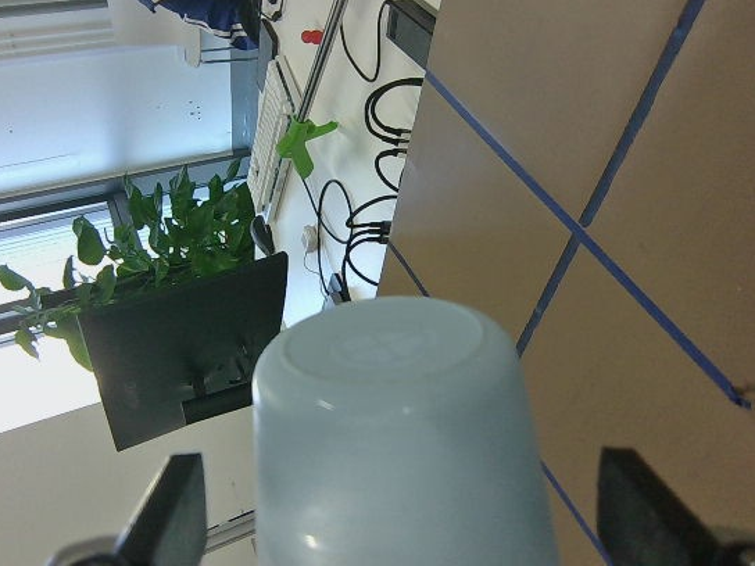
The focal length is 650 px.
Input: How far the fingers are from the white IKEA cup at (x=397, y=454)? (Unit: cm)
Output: 4.9 centimeters.
